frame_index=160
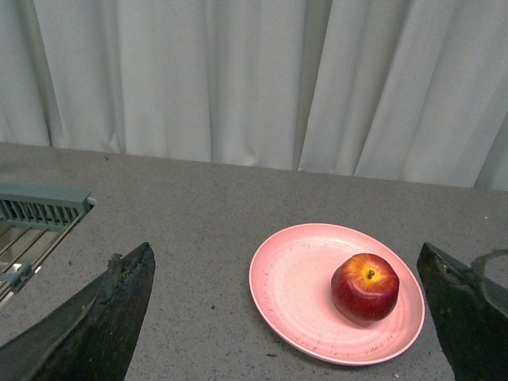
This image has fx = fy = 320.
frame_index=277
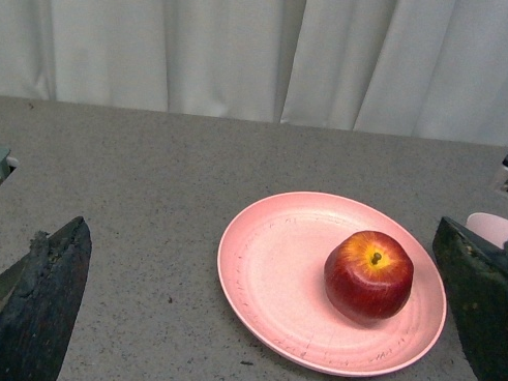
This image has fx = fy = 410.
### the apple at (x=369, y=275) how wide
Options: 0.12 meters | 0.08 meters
0.08 meters

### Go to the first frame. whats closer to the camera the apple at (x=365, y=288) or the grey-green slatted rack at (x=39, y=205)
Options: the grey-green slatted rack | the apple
the apple

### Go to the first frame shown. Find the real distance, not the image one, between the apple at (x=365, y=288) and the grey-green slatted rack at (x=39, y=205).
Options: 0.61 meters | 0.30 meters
0.61 meters

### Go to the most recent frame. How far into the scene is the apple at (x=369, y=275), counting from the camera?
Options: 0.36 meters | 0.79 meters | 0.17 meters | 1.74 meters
0.36 meters

